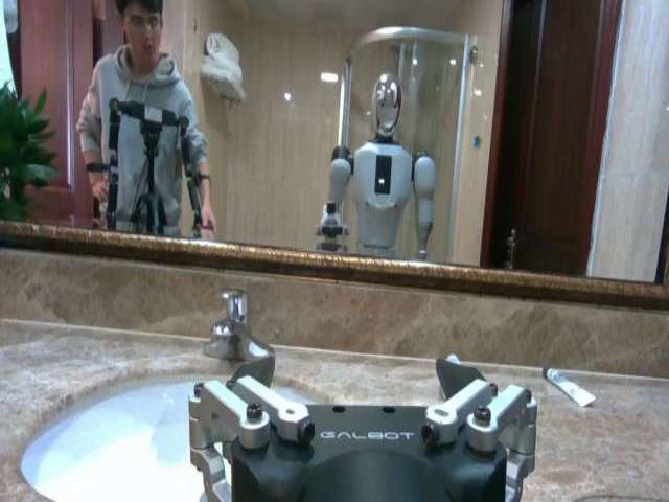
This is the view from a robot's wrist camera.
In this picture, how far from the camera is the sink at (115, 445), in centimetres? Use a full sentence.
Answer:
In this image, the depth of the sink at (115, 445) is roughly 20.0 cm.
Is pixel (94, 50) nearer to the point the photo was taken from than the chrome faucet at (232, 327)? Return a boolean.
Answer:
false
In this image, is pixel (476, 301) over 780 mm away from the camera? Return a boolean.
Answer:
false
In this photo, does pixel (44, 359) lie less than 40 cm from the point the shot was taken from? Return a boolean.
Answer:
true
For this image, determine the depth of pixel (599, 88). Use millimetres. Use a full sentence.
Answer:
Seen from the camera, pixel (599, 88) lies at a depth of 582 mm.
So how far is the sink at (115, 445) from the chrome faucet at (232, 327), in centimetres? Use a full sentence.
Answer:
The real-world distance between the sink at (115, 445) and the chrome faucet at (232, 327) is approximately 11.9 cm.
